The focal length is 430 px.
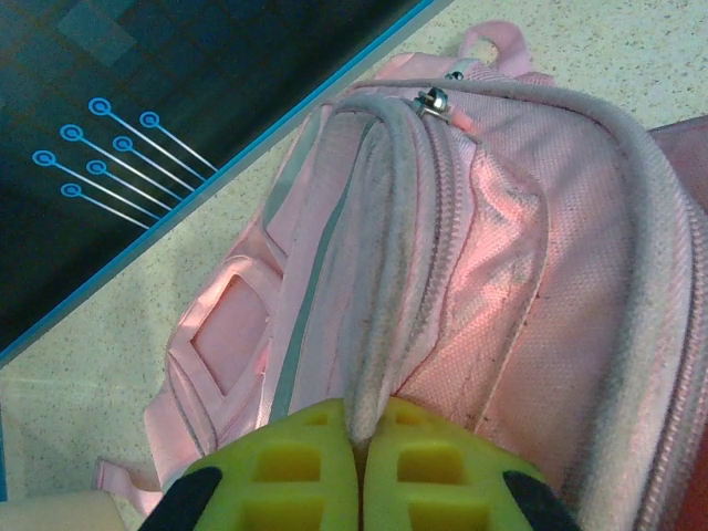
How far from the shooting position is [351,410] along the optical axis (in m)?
0.076

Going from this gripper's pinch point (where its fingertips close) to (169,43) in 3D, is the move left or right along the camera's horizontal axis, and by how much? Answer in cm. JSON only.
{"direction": "left", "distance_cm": 16.6}

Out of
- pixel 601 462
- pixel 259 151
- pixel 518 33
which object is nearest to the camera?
pixel 601 462

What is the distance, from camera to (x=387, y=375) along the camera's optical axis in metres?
0.078

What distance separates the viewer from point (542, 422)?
8.5 centimetres

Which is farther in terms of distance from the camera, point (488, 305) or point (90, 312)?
point (90, 312)

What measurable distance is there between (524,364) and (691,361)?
2.9cm

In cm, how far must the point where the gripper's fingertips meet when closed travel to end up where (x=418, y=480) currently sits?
2.5

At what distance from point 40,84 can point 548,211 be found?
0.425 metres

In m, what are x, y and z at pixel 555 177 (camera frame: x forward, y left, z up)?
(0.101, -0.048, 0.021)

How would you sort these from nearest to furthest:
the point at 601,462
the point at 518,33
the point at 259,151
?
the point at 601,462, the point at 518,33, the point at 259,151

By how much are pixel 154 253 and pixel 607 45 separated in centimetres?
47.9

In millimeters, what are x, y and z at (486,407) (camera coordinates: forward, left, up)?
(91, -28, -30)

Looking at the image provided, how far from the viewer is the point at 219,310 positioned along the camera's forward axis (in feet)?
1.260

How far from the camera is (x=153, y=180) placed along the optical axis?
1.564ft

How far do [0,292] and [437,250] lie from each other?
0.587 metres

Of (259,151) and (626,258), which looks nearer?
(626,258)

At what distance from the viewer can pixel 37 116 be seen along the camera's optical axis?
374 millimetres

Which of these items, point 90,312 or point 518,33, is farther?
point 90,312

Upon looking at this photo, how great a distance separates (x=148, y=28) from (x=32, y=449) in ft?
1.486

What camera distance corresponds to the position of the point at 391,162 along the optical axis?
0.091 meters

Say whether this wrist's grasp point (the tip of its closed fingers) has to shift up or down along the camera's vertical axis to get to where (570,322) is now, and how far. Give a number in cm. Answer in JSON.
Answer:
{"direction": "up", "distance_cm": 2.3}

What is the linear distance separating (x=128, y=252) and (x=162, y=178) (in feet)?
0.340

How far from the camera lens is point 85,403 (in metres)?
0.455

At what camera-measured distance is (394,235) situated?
0.082m

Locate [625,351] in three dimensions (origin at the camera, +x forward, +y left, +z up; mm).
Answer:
(76, -49, -15)

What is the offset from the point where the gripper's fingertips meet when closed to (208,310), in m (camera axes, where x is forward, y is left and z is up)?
(0.295, 0.133, -0.007)
